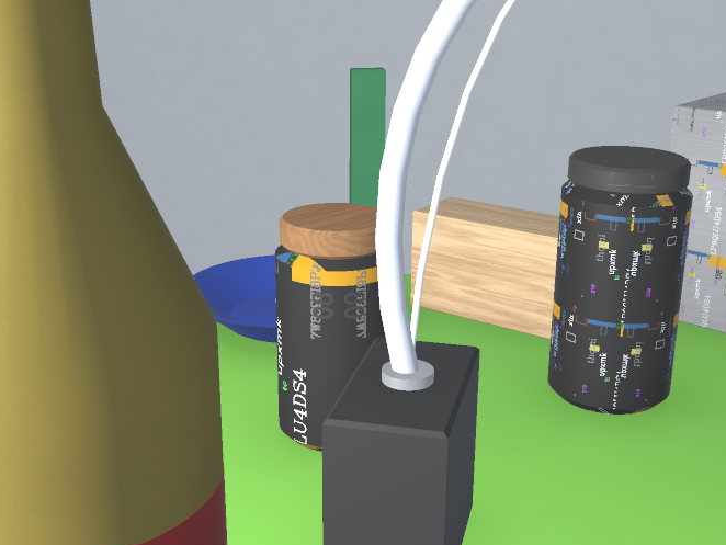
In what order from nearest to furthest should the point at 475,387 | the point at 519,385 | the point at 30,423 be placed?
the point at 30,423 → the point at 475,387 → the point at 519,385

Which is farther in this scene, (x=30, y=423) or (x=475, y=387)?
(x=475, y=387)

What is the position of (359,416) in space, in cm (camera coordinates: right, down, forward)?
(-0.2, 5.8, 41.1)

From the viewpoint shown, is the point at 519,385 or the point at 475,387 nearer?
the point at 475,387

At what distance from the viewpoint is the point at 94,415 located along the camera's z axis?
0.665ft

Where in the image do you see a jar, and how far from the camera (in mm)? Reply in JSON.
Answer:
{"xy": [322, 309], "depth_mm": 532}

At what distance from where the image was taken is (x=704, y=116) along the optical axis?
70.7cm

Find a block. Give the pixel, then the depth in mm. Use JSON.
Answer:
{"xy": [488, 264], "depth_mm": 735}

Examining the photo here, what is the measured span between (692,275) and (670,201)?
19.0 cm

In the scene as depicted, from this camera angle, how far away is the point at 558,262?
609mm

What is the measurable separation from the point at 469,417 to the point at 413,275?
319 mm

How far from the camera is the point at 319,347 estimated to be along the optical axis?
0.539 m

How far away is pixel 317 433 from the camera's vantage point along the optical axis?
55.6 centimetres

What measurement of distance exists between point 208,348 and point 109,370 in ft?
0.093

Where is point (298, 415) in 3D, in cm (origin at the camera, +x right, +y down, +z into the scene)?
(-3.5, 7.8, 55.8)

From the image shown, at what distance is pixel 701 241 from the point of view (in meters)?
0.730

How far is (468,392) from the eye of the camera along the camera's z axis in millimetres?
452

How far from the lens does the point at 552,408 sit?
617 mm

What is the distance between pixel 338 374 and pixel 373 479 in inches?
5.39
